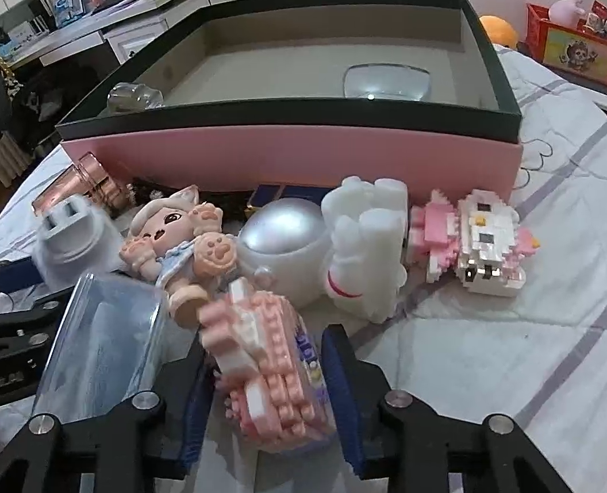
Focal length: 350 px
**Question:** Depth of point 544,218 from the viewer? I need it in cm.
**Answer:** 15.0

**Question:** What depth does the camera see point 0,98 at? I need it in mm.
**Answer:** 1052

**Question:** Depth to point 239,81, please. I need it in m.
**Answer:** 0.283

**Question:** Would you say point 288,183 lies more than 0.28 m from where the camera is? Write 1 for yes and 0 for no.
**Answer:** 0

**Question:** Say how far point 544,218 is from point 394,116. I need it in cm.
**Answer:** 9.5

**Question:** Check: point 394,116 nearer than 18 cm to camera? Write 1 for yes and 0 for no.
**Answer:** 1

